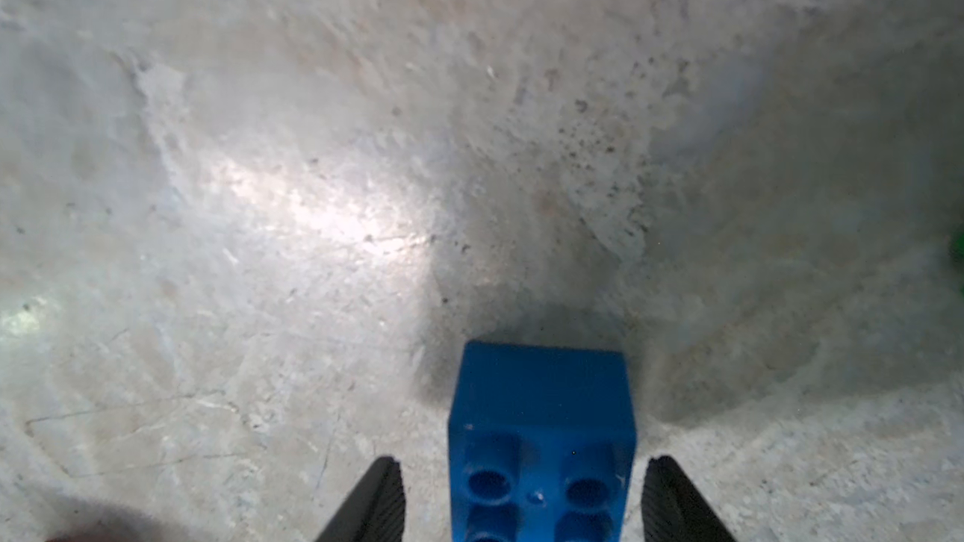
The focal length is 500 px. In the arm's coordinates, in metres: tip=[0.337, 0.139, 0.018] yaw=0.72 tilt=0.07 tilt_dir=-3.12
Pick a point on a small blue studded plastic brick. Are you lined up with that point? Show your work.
Small blue studded plastic brick: pixel (540, 416)
Spot straight below the gripper: (515, 486)
Error right in the image ≈ 0.005 m
Error up in the image ≈ 0.017 m
Image right, in the arm's axes = (cos(yaw), sin(yaw)) = (cos(0.72), sin(0.72)) = (0.752, 0.659)
Image up, in the arm's axes = (-sin(yaw), cos(yaw)) = (-0.659, 0.752)
Move = error right × image right + error up × image up = 0.005 × (0.752, 0.659) + 0.017 × (-0.659, 0.752) = (-0.007, 0.016) m
Target = tip + move = (0.337, 0.139) + (-0.007, 0.016) = (0.330, 0.155) m
Length of the move = √((-0.007)² + 0.016²) = 0.017 m
Lined up (within 0.02 m)? 0.017 < 0.02, so yes
